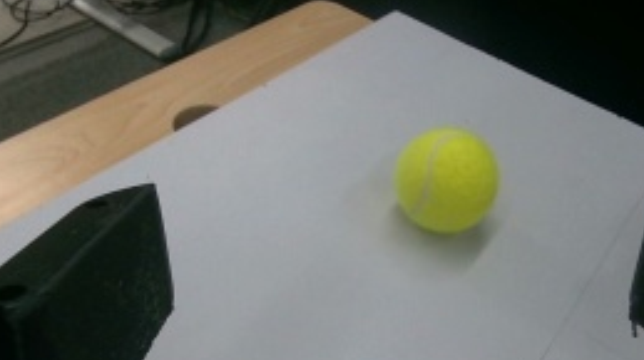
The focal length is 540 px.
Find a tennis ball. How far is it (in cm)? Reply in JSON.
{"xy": [446, 175], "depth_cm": 31.9}
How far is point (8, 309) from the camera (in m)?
0.061
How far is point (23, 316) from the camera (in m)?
0.061
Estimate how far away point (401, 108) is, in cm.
45.7
